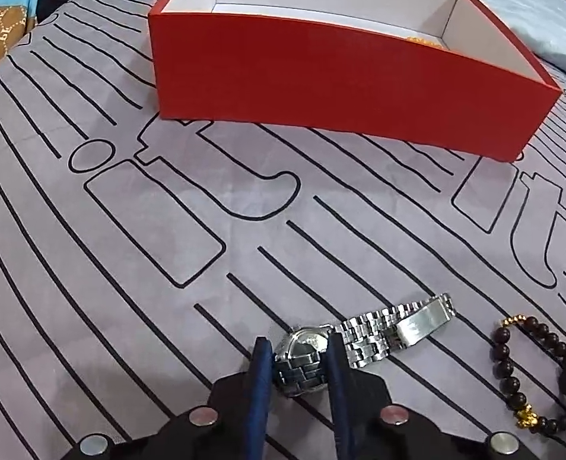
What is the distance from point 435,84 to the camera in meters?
0.17

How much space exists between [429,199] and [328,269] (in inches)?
2.85

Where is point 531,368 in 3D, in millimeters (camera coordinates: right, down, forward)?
(119, 65, 136)

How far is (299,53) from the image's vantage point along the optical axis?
6.23 inches

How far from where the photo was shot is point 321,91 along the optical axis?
178 millimetres

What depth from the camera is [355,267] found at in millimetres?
155

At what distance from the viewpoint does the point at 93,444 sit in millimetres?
62

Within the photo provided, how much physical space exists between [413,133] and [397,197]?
0.05 meters

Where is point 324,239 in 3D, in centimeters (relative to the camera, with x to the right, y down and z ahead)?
(1.8, 0.4, 16.1)

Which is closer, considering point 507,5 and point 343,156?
point 343,156

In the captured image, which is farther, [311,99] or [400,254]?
[311,99]

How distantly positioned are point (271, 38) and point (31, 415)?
19.0cm

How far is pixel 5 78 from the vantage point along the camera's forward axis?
0.21 metres

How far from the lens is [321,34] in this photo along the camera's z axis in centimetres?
14.8

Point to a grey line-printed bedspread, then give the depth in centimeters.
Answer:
(72, 318), 12.8 centimeters

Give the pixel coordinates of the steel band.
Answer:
(401, 327)

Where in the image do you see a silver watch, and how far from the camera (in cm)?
(307, 351), 12.5 cm

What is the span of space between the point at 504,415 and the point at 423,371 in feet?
0.15

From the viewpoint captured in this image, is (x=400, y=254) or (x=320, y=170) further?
(x=320, y=170)

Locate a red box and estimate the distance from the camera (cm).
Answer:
(333, 86), 17.5 cm

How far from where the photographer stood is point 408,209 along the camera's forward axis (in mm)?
177
